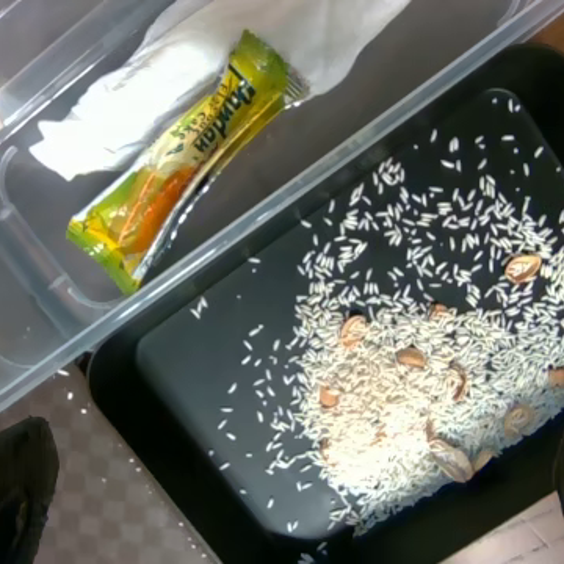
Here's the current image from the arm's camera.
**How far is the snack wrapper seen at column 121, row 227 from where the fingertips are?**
Approximately 18.8 cm.

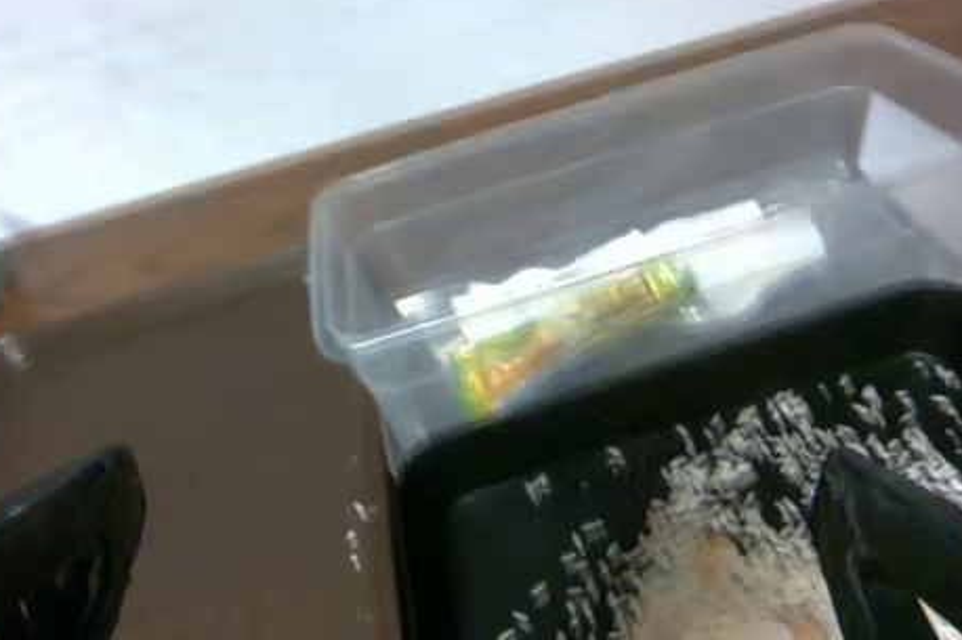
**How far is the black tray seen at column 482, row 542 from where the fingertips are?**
Approximately 23.0 cm.

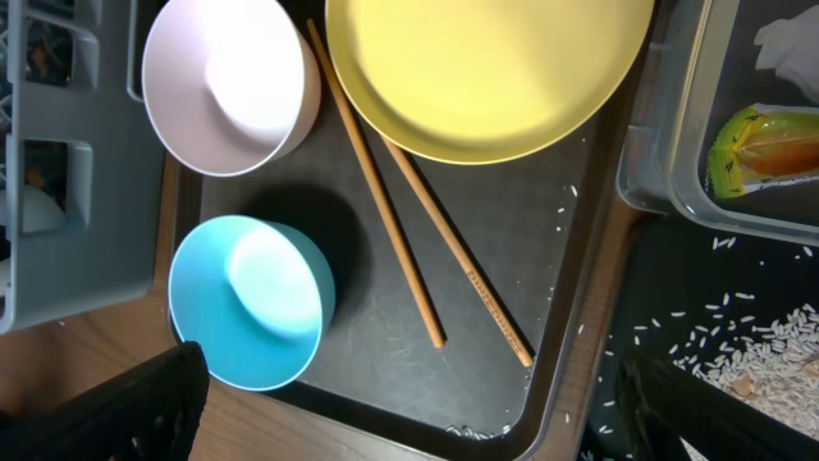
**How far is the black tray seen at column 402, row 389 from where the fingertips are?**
Approximately 22.3 cm.

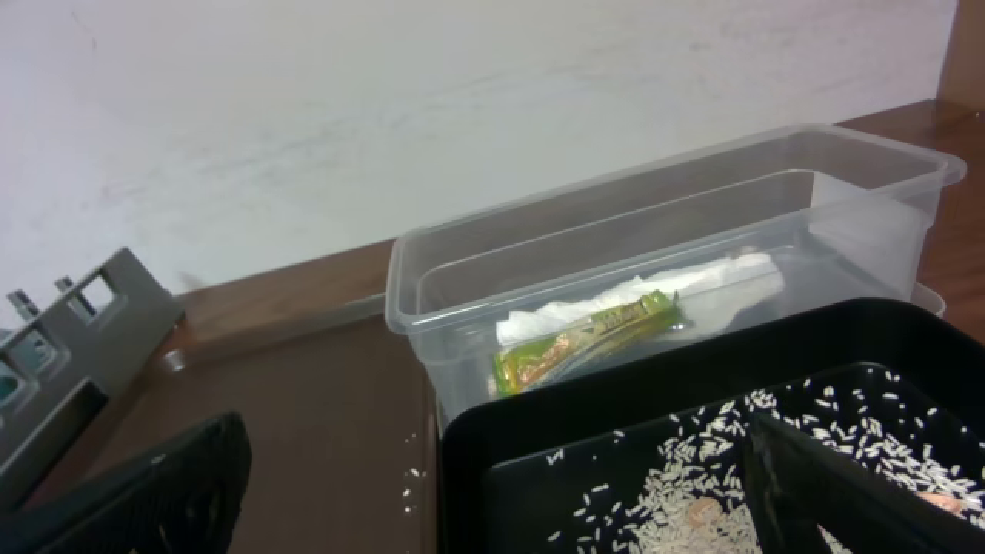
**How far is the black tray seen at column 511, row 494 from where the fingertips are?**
Approximately 20.3 cm.

